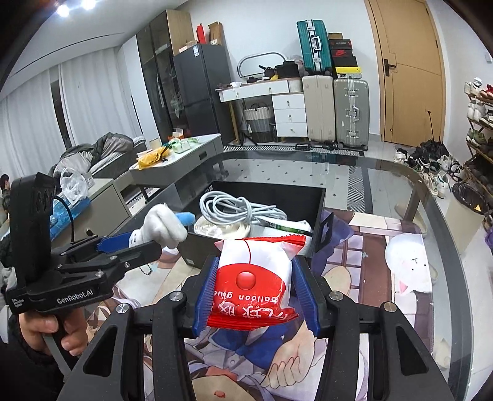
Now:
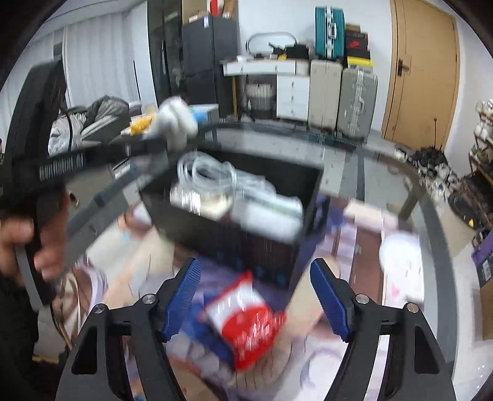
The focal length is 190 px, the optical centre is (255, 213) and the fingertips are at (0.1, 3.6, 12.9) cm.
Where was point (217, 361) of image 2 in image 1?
[251, 367]
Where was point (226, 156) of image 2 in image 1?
[239, 190]
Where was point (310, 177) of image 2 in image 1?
[314, 199]
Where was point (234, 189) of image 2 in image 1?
[250, 220]
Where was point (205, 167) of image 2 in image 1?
[223, 204]
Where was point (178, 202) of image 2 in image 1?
[202, 234]
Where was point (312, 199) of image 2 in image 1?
[318, 218]
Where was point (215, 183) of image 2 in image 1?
[234, 216]
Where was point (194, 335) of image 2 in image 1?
[229, 346]
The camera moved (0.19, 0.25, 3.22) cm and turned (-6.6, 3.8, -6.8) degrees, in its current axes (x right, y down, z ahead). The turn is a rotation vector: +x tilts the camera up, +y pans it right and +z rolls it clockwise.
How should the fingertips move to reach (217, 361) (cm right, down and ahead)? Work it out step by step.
In image 1: (251, 367)
Lens distortion: too large to triangulate
Depth by eye ~ 12.7 cm
Right of the camera ~ -3.4 cm
Down from the camera ~ 13.0 cm
From the fingertips = (right, down, depth) - fingertips = (-3.4, 13.0, 12.7) - (0.1, 3.6, 12.9) = (-3.5, 9.4, -0.2) cm
Between the fingers? no
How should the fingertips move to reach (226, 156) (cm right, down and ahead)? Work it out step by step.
In image 1: (239, 190)
Lens distortion: small
With the camera's turn undone = (239, 190) rotated by (6.6, -3.8, 6.8) degrees = (230, 165)
Parallax in y = 165 - 156 = 9 px, too small to triangulate
Depth by eye ~ 24.6 cm
Right of the camera ~ -3.9 cm
Down from the camera ~ -7.7 cm
From the fingertips = (right, down, depth) - fingertips = (-3.9, -7.7, 24.6) - (0.1, 3.6, 12.9) = (-4.0, -11.3, 11.7) cm
Between the fingers? no
